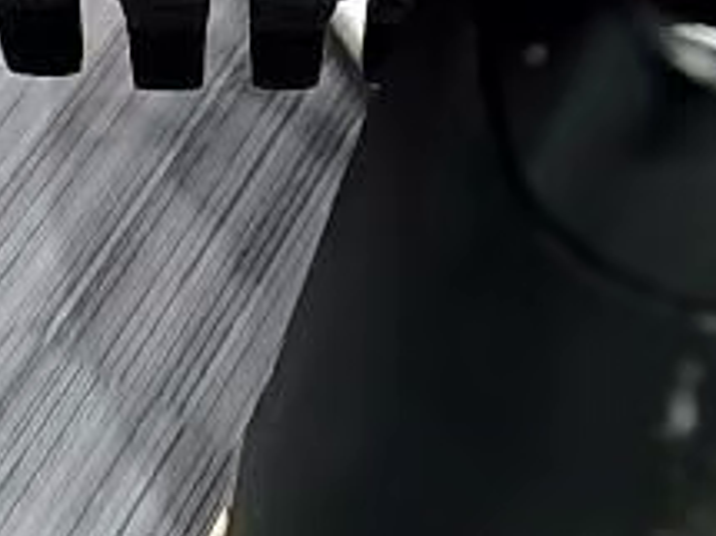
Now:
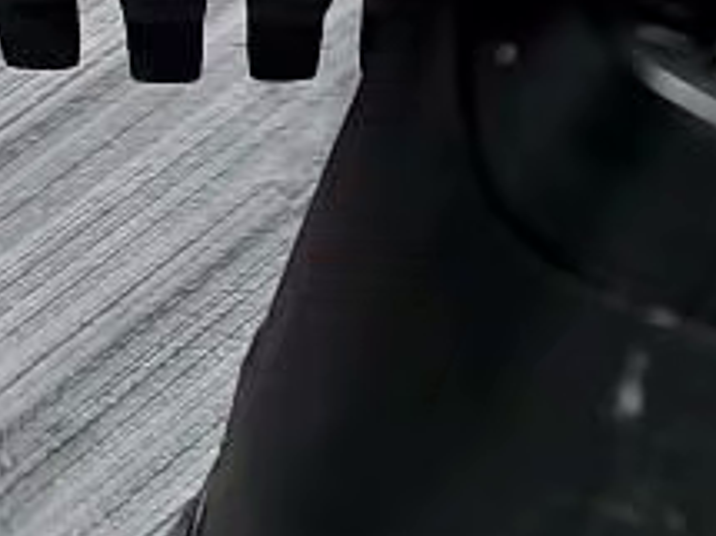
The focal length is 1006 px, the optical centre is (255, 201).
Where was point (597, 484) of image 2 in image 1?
on the gripper
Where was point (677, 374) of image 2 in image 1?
on the gripper
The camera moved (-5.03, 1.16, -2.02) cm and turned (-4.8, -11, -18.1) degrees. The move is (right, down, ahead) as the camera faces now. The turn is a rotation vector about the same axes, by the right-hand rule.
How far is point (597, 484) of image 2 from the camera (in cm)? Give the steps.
Same point in image 1: it moves with the camera, so can't triangulate
Depth by eye ≈ 5.7 cm
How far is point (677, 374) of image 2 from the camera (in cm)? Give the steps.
Same point in image 1: it moves with the camera, so can't triangulate
Depth by eye ≈ 5.3 cm
